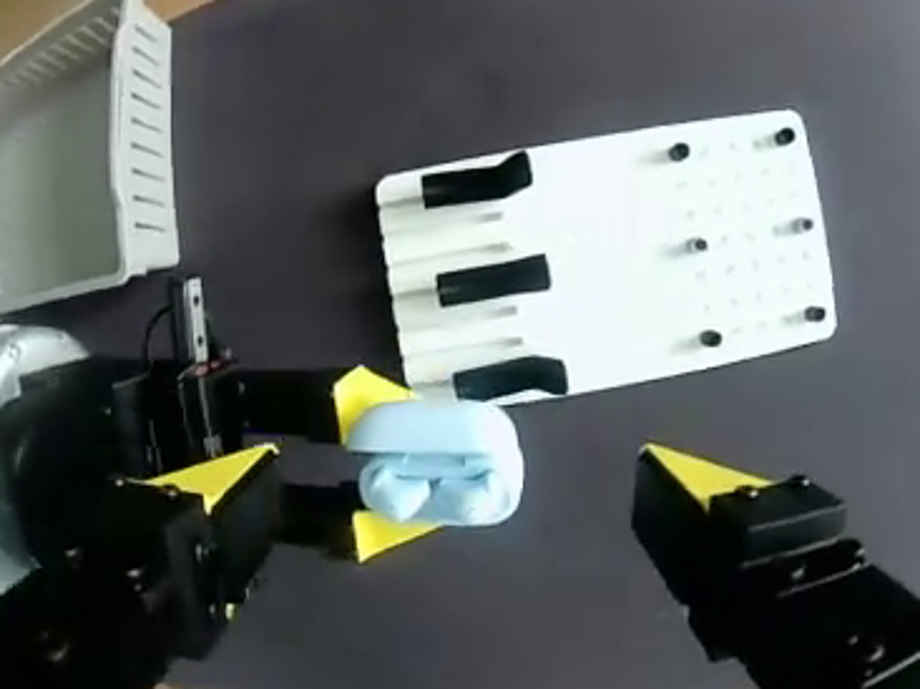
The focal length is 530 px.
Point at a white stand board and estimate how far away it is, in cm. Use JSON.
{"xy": [642, 305], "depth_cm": 32.4}
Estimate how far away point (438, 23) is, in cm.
35.1
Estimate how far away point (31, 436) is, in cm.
11.6
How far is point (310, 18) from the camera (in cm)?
36.5
